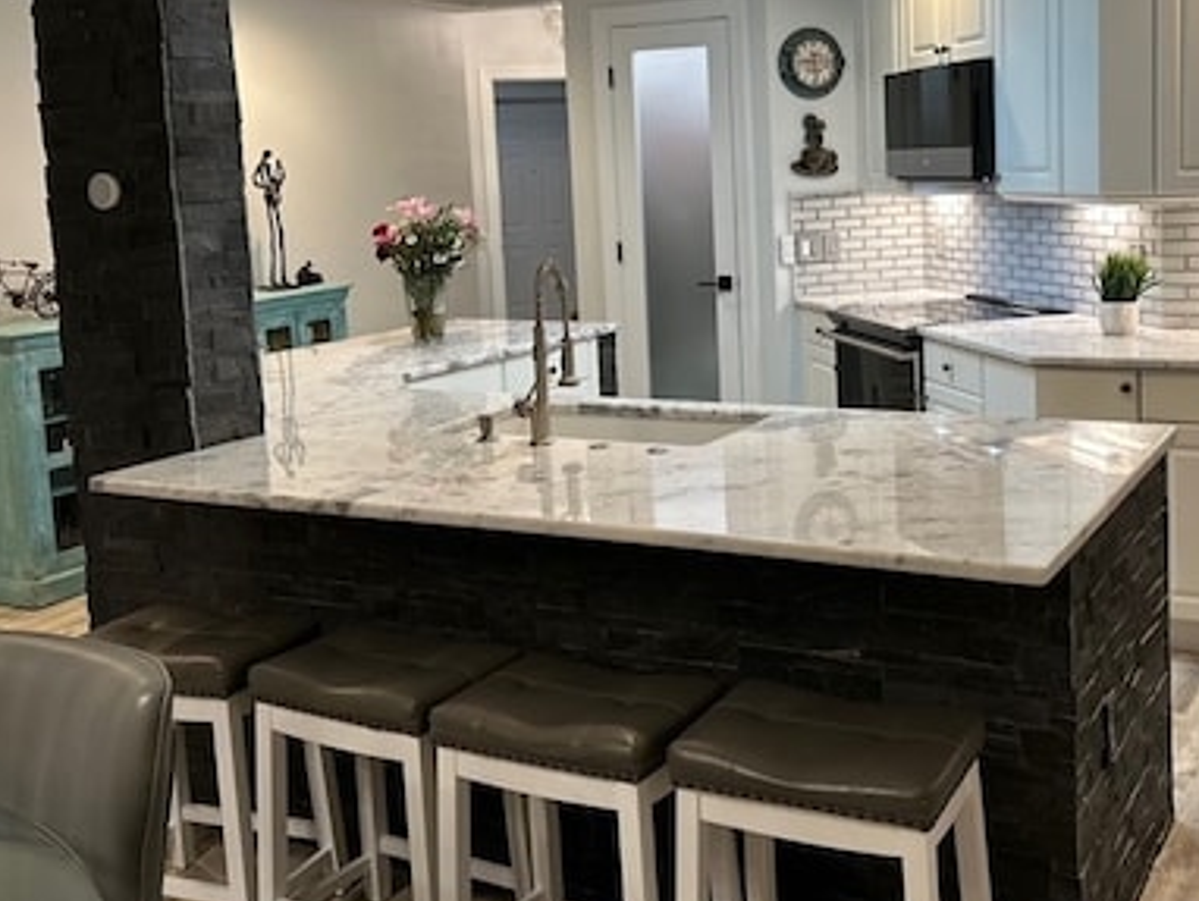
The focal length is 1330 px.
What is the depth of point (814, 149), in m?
5.805
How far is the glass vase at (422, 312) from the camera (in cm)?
479.7
